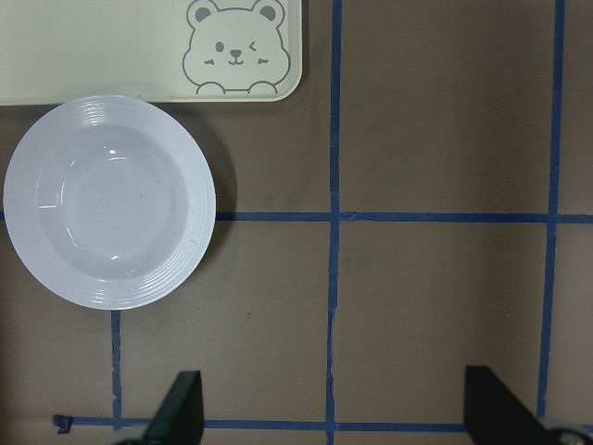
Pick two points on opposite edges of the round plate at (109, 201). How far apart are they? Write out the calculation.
Actual size ≈ 22.2 cm
Edge pixels: (109, 95), (109, 309)
Apparent size = 309 - 95 = 214 px
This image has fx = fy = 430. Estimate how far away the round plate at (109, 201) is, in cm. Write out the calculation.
Distance = focal length · actual size / apparent size = 430 · 22.2 / 214 = 44.6 cm
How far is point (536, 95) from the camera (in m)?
0.462
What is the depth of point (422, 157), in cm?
47.0
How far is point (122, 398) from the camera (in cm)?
49.7
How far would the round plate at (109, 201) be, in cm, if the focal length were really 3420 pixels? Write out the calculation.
Distance = focal length · actual size / apparent size = 3420 · 22.2 / 214 = 354.8 cm
